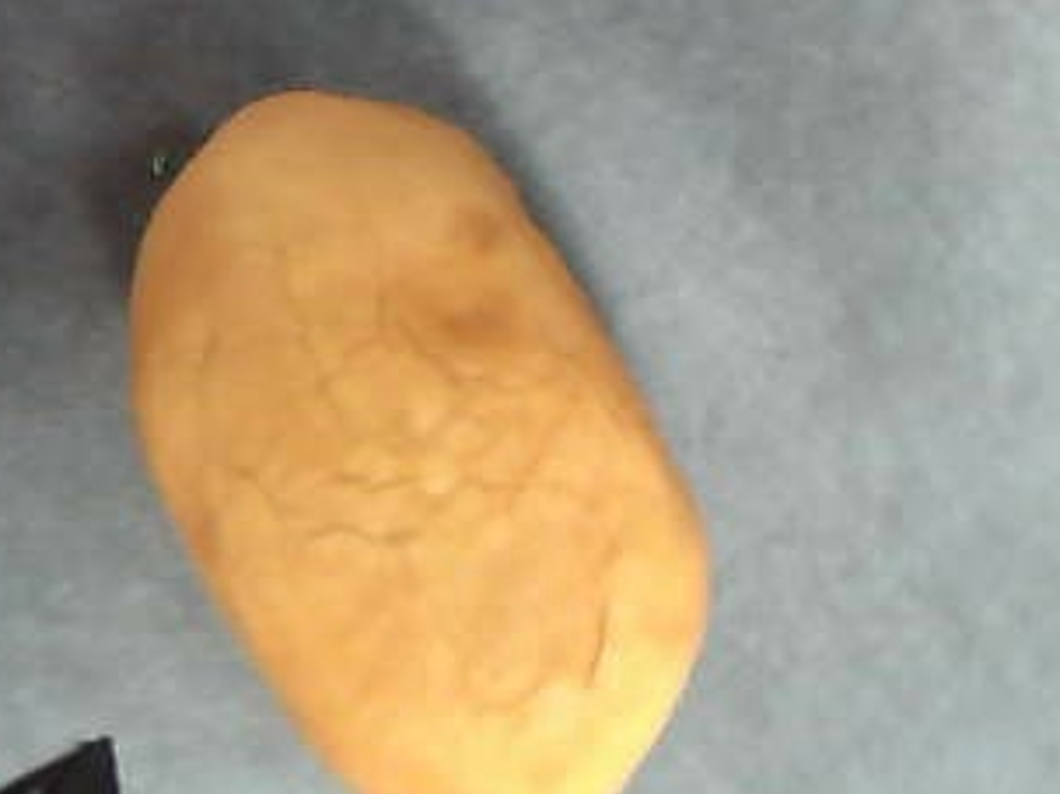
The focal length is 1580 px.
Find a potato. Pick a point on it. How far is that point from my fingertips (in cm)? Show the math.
Where the fingertips would meet: at (648, 788), depth ≈ 13.3 cm
Potato: at (425, 491), depth ≈ 16.9 cm
Forward = object depth - fingertip depth = 16.9 - 13.3 = 3.6 cm
Right of the fingertips ≈ -2.4 cm
Down from the fingertips ≈ -2.4 cm
Distance = √(forward² + right² + down²) = √(3.6² + (-2.4)² + (-2.4)²) = 4.9 cm
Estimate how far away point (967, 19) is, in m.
0.23
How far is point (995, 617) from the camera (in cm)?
24.4
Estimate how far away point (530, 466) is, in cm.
17.2
